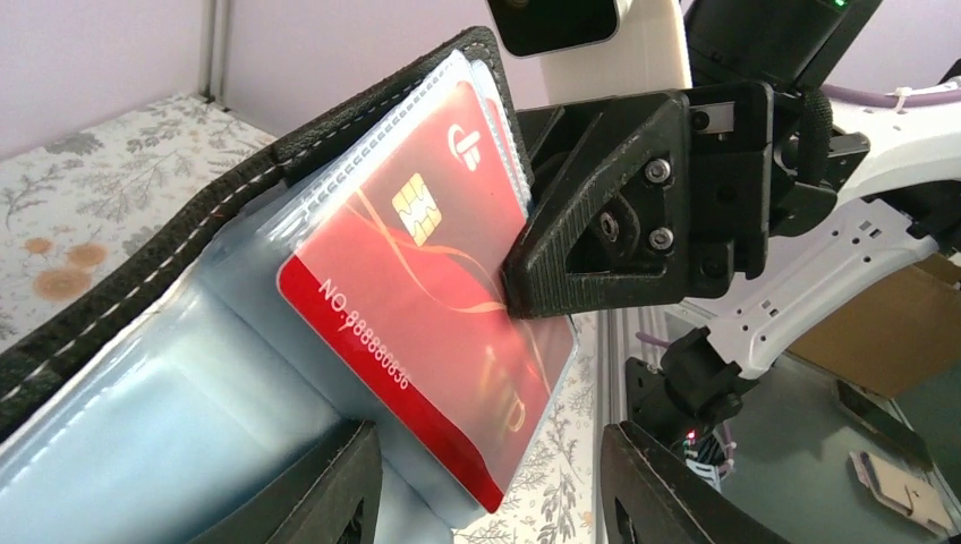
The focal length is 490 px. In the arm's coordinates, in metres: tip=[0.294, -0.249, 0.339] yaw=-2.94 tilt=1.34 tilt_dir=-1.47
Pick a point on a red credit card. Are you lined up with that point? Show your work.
Red credit card: pixel (389, 280)
Spot straight below the gripper: (467, 481)
Error right in the image: about -0.029 m
Error up in the image: about 0.010 m
Image right, in the arm's axes = (cos(yaw), sin(yaw)) = (cos(-2.94), sin(-2.94)) = (-0.980, -0.200)
Image up, in the arm's axes = (-sin(yaw), cos(yaw)) = (0.200, -0.980)
Move = error right * image right + error up * image up = -0.029 * (-0.980, -0.200) + 0.010 * (0.200, -0.980) = (0.030, -0.004) m
New position = tip + move = (0.294, -0.249) + (0.030, -0.004) = (0.324, -0.253) m
Length of the move = sqrt(0.030^2 + (-0.004)^2) = 0.030 m
Lined up (within 0.02 m)? 0.030 >= 0.02, so no
